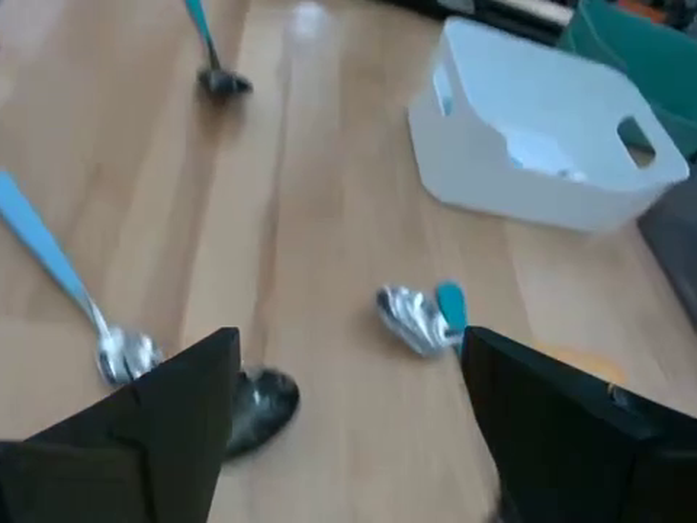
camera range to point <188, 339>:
24 cm
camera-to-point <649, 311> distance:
40 cm
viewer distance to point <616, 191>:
38 cm
